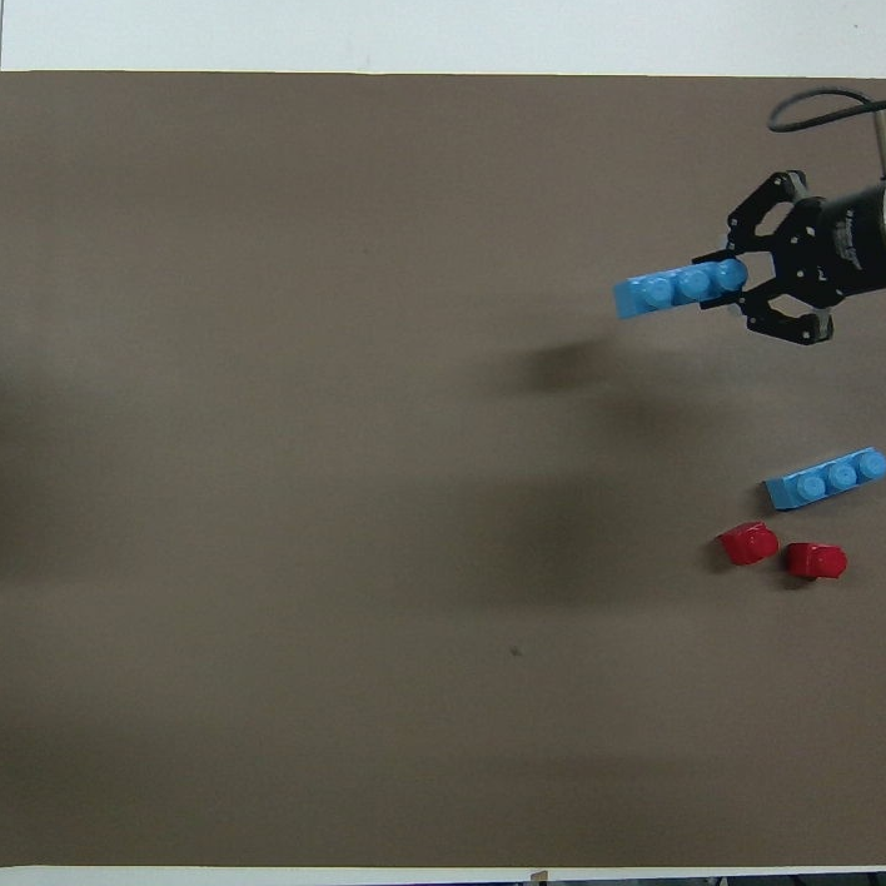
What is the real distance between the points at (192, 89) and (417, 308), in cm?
32.8
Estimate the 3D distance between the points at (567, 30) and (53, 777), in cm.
91.9
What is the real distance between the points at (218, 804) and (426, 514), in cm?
34.0
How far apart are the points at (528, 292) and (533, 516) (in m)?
0.228
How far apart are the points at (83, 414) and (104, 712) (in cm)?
29.3
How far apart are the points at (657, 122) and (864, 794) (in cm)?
69.4
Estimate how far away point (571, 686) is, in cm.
83.5
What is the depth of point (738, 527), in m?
0.842
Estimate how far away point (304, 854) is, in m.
0.812
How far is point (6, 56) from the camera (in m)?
0.909
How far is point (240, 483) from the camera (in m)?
0.853
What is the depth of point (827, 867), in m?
0.811
